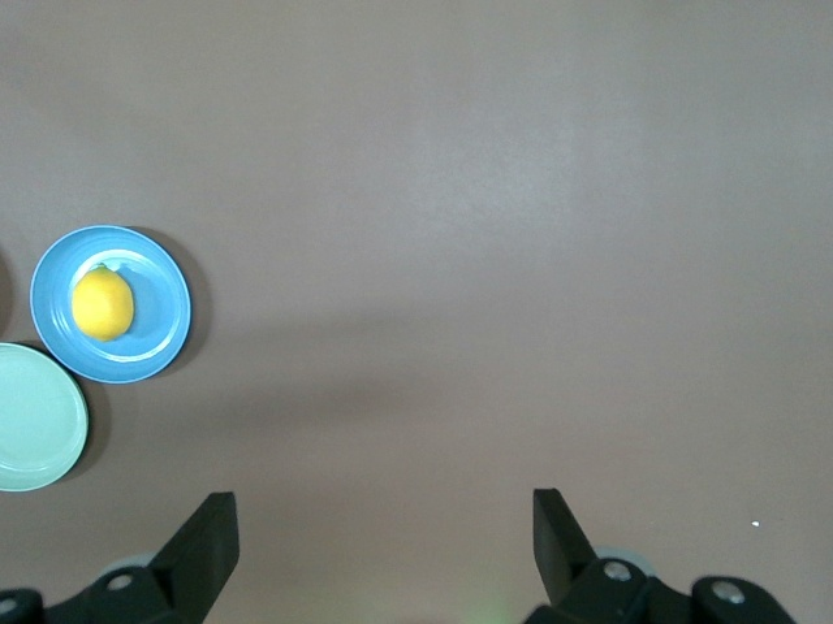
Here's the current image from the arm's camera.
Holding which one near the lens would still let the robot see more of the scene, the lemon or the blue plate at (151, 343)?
the lemon
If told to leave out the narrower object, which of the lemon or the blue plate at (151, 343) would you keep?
the blue plate
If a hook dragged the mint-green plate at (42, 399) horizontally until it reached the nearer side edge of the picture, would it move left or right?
left
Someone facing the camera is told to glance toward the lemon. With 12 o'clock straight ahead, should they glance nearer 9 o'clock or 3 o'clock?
3 o'clock
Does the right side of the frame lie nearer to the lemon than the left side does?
no
